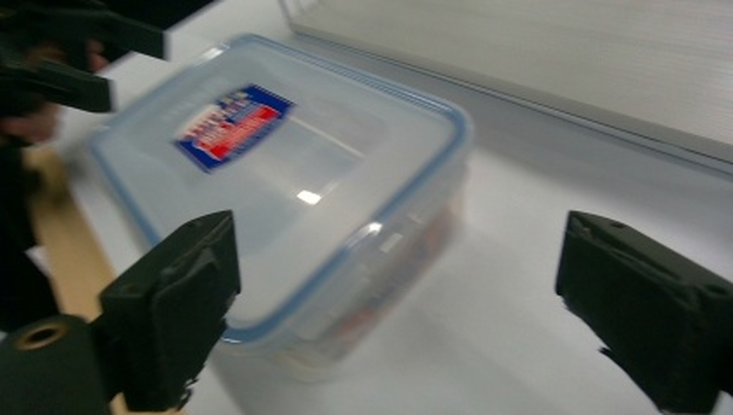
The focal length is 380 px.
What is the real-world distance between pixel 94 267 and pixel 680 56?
1.263ft

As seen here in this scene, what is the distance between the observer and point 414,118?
0.515 ft

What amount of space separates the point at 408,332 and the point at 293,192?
82 mm

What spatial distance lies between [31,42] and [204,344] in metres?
0.317

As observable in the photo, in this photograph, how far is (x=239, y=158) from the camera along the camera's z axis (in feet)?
0.546

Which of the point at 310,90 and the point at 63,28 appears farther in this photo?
the point at 63,28

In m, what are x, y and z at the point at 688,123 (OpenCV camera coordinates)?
(0.156, -0.040, 0.180)

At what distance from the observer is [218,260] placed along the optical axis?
3.13 inches

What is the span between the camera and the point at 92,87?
0.737 feet

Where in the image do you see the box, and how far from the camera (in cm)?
[286,189], 15.0 cm

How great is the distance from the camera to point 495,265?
0.589 ft

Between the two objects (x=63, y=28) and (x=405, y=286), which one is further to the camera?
(x=63, y=28)

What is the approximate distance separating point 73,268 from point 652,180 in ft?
1.185

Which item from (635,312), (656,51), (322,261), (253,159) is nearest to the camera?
(635,312)

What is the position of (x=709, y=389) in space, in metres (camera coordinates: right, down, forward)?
(0.056, 0.030, 0.061)

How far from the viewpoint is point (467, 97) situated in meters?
0.257

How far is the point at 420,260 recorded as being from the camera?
0.191m

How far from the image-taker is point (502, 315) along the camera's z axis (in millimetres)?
165
